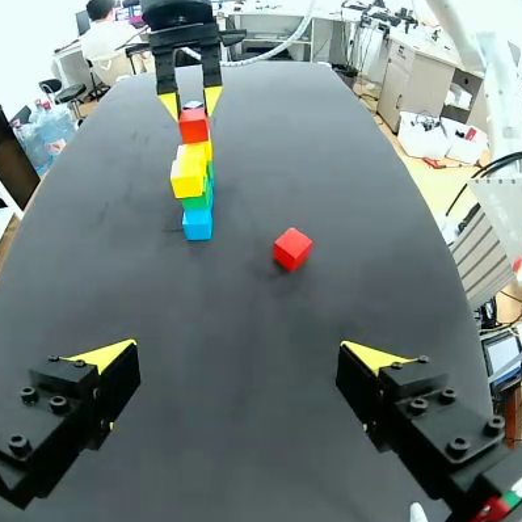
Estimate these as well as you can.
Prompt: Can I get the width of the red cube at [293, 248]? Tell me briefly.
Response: Roughly 4.2 cm.

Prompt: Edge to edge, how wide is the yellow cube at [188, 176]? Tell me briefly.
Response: 3.5 cm wide.

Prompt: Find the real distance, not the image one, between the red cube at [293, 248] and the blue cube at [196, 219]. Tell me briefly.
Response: Around 11.6 cm, point to point.

